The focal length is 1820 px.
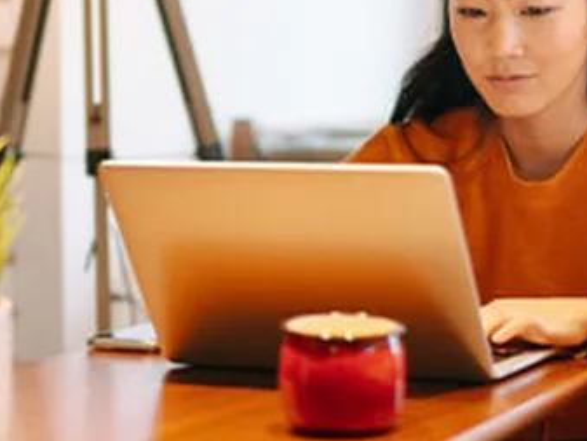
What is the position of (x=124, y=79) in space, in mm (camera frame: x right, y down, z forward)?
(-398, -334, 4340)

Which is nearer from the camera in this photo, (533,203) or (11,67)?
(533,203)

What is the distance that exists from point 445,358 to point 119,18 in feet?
9.98

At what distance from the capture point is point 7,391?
1.12m

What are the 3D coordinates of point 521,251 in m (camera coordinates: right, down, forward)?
(0.21, 0.03, 1.69)

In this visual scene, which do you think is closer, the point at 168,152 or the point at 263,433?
the point at 263,433

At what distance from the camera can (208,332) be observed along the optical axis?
1454 millimetres

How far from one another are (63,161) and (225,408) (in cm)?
283

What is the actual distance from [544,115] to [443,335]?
0.42 metres

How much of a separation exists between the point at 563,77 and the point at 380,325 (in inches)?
19.0

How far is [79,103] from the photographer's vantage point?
4.14 metres

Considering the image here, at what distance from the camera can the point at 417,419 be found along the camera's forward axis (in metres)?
1.23

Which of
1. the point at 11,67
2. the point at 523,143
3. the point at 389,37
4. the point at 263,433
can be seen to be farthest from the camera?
the point at 389,37

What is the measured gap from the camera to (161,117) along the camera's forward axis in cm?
448

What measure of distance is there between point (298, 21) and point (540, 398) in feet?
13.7

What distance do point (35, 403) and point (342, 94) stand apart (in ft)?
14.6

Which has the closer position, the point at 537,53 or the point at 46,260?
the point at 537,53

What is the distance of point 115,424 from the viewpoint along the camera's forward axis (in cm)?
124

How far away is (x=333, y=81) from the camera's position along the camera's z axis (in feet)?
18.6

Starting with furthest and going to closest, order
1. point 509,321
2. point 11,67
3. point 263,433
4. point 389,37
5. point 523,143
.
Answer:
point 389,37 > point 11,67 > point 523,143 > point 509,321 > point 263,433

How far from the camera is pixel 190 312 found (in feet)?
4.74

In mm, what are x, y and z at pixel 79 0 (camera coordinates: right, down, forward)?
(-477, -491, 4101)

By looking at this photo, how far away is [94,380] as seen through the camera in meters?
1.43
